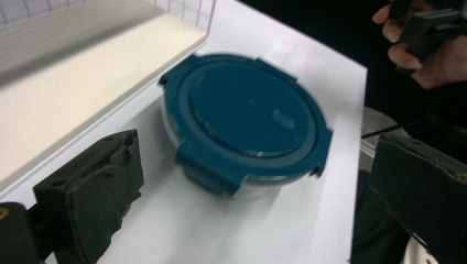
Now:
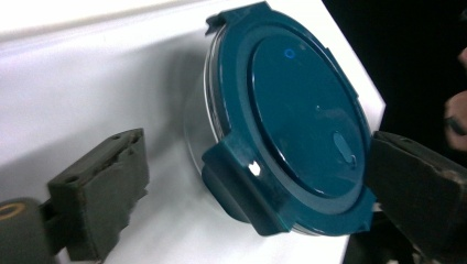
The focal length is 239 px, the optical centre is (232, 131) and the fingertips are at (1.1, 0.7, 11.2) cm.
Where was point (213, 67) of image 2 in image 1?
[166, 108]
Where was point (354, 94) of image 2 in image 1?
[291, 78]
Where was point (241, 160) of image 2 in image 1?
[193, 153]
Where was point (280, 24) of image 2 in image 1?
[208, 62]
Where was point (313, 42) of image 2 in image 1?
[241, 60]
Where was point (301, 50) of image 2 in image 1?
[231, 69]
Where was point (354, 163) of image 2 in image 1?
[297, 128]
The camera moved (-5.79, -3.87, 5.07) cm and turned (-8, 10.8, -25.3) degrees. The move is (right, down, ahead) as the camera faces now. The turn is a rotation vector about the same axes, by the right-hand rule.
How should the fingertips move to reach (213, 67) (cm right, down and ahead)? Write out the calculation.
Match in image 1: (166, 108)
Lens distortion: small
With the camera's turn undone = (166, 108) rotated by (8, -10.8, 25.3) degrees = (139, 32)
Shift in x = 139 − 213 = -74 px
Pixels from centre = 139 − 232 = -93 px
Depth = (focal length × move right − pixels from centre × move ahead) ÷ shift = (239 × (-5.79) − (-93) × 5.07) ÷ (-74) = (-1383.81 − (-471.51)) ÷ (-74) = -912.3 ÷ (-74) = 12.3 cm
Right of the camera = (x − centre x) × depth ÷ focal length = (213 − 232) × 12.3 ÷ 239 = -1.0 cm
Down from the camera = (y − centre y) × depth ÷ focal length = (67 − 131) × 12.3 ÷ 239 = -3.3 cm
Offset = (right, down, depth) − fingertips = (-1.0, -3.3, 12.3) − (1.1, 0.7, 11.2) = (-2.1, -4.0, 1.1) cm
Is that point where the fingertips would close? no
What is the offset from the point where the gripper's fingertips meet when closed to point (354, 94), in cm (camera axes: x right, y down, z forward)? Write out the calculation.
Match in image 1: (291, 78)
Lens distortion: small
With the camera's turn undone = (291, 78) rotated by (8, -10.8, 25.3) degrees = (271, 66)
Shift in x = 271 − 354 = -83 px
Pixels from centre = 271 − 232 = 39 px
Depth = (focal length × move right − pixels from centre × move ahead) ÷ shift = (239 × (-5.79) − 39 × 5.07) ÷ (-83) = (-1383.81 − 197.73) ÷ (-83) = -1581.54 ÷ (-83) = 19.1 cm
Right of the camera = (x − centre x) × depth ÷ focal length = (354 − 232) × 19.1 ÷ 239 = 9.7 cm
Down from the camera = (y − centre y) × depth ÷ focal length = (94 − 131) × 19.1 ÷ 239 = -3.0 cm
Offset = (right, down, depth) − fingertips = (9.7, -3.0, 19.1) − (1.1, 0.7, 11.2) = (8.6, -3.7, 7.9) cm
Is that point where the fingertips would close? no
